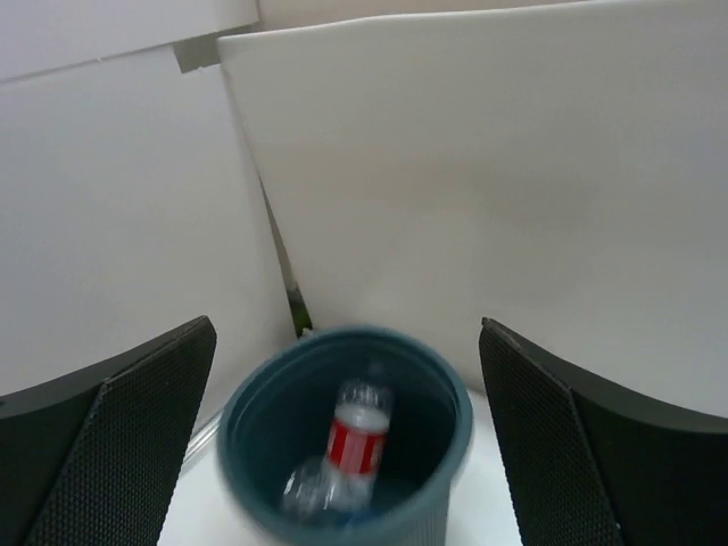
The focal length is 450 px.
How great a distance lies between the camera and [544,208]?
0.465m

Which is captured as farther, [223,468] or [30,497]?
[223,468]

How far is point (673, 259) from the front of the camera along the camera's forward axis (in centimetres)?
41.7

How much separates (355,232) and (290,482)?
34.9cm

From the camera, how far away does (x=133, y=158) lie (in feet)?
1.819

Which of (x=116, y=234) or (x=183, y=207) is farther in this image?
(x=183, y=207)

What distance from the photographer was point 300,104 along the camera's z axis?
1.890 ft

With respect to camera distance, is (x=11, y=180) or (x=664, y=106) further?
(x=11, y=180)

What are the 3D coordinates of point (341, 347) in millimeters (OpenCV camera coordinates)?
(-25, 75, 493)

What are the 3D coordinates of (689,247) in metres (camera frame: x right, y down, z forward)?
(0.297, -0.030, 0.402)

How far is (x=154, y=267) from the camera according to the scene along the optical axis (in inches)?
24.29

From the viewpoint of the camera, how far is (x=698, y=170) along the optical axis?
364mm

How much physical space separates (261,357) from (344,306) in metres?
0.194

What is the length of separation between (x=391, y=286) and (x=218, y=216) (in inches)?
11.20

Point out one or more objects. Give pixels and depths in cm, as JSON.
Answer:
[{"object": "red label", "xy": [362, 439], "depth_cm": 46.0}]

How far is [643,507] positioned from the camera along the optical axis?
0.065 m

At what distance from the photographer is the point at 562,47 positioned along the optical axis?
1.222 feet

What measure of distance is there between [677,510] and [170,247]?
2.149ft
